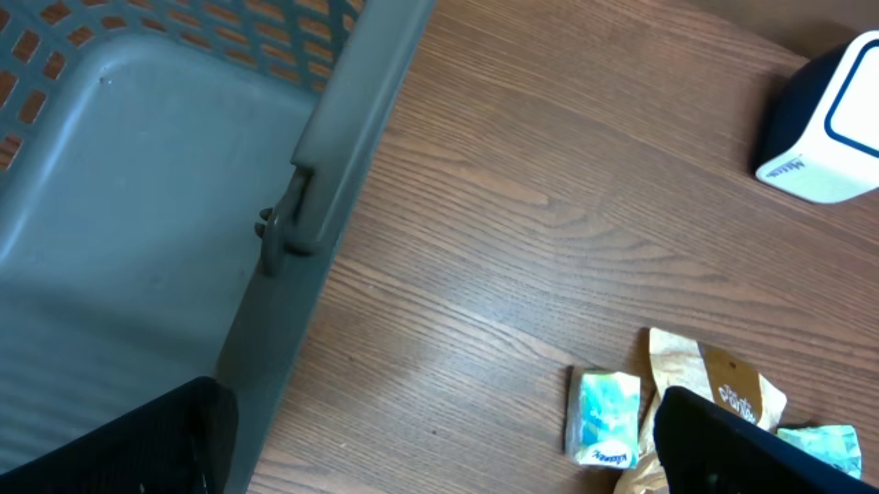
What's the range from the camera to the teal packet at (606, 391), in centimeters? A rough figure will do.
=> 35 centimeters.
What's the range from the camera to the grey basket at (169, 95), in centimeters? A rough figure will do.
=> 35 centimeters.
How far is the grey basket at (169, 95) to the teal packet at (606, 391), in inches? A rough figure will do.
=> 16 inches.
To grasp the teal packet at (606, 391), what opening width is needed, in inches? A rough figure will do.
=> 2 inches.
